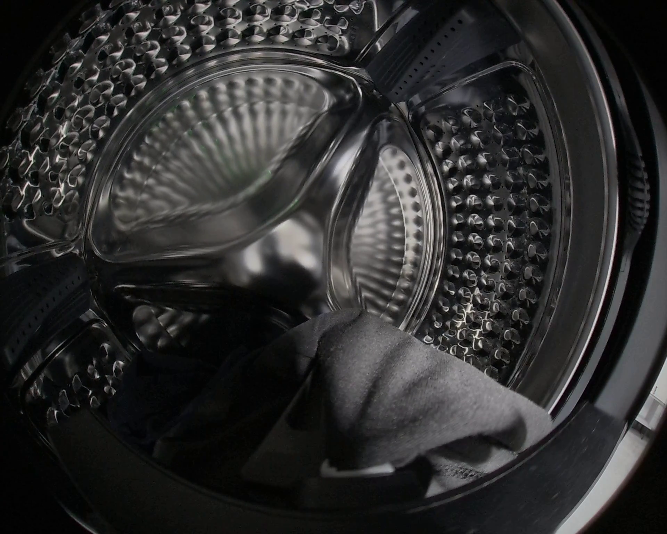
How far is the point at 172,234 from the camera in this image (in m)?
0.138

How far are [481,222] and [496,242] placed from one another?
3.4 cm

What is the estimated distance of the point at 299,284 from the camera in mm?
176

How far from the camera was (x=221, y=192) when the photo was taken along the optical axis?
144 mm

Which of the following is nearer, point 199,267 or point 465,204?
point 199,267

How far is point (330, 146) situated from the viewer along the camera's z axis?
16.9 cm

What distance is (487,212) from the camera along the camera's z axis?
0.610 ft

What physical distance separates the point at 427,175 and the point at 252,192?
0.820ft

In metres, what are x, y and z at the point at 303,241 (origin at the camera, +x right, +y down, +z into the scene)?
(-0.028, -0.023, 0.168)

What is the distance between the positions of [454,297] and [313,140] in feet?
0.952

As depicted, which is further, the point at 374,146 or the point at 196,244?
the point at 374,146

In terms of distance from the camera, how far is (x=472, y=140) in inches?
6.24

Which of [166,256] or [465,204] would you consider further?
[465,204]

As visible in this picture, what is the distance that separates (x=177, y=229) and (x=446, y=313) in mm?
372

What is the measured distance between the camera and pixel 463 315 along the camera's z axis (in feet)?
0.748

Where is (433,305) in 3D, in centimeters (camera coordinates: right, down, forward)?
(17.4, 6.7, 28.5)

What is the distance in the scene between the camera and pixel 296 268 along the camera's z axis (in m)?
0.173

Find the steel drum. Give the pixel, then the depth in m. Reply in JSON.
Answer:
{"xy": [278, 174], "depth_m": 0.151}
